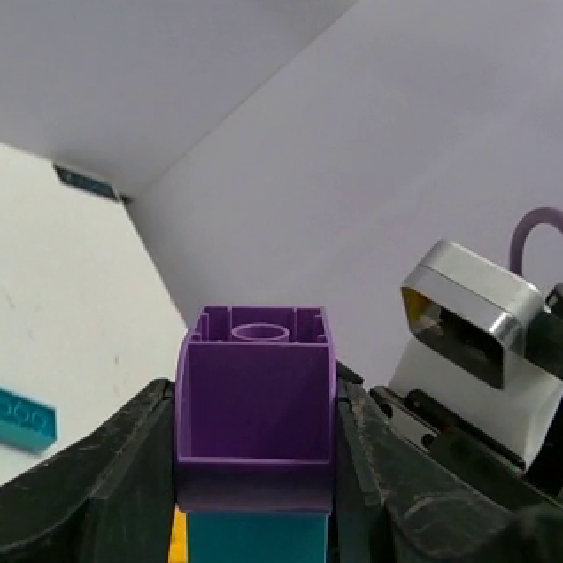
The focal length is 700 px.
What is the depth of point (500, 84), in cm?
79.2
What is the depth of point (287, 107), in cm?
91.3
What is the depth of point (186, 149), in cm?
97.5
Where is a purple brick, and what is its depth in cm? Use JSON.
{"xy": [255, 395], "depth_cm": 14.3}
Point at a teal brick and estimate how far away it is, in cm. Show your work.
Pixel: (254, 542)
Edge pixels: (188, 551), (326, 551)
Size in the image = 326 - 188 = 138 px
Physical size ≈ 3.1 cm
Depth = focal length * physical size / size in the image = 700 * 3.1 / 138 = 15.7 cm
